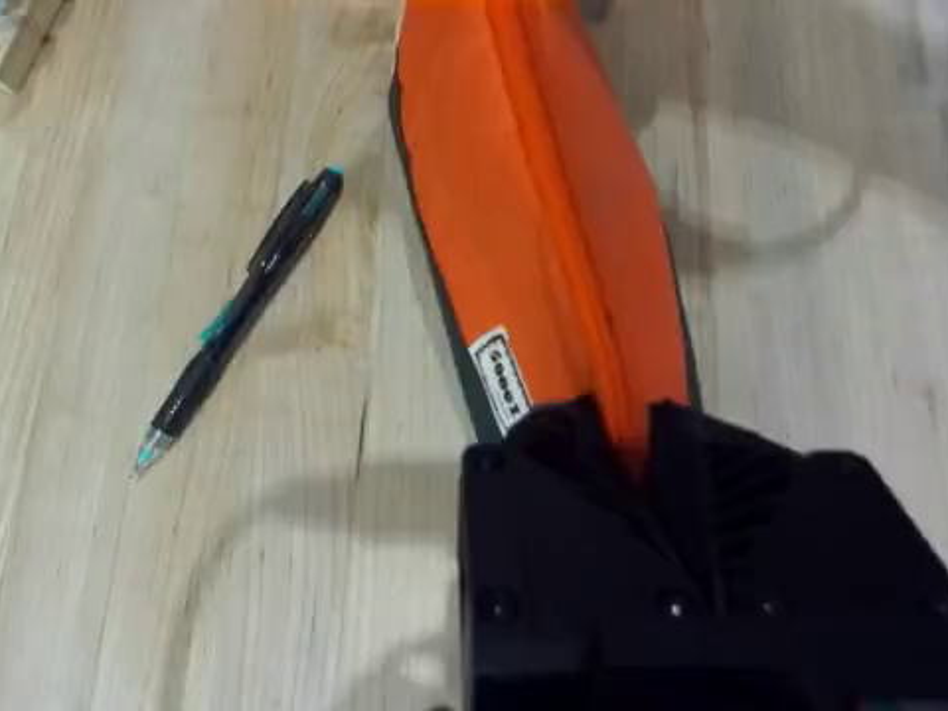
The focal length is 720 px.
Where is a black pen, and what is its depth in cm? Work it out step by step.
Position in the image: (241, 318)
Endpoints: (134, 466), (335, 168)
Size in the image = √((335 - 134)² + (466 - 168)²) = 359 px
Actual size ≈ 14.7 cm
Distance = focal length · actual size / size in the image = 720 · 14.7 / 359 = 29.5 cm
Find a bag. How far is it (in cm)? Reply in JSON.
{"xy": [534, 180], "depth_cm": 19.5}
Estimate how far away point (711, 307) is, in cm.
28.1
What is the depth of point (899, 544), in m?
0.126
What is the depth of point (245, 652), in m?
0.262
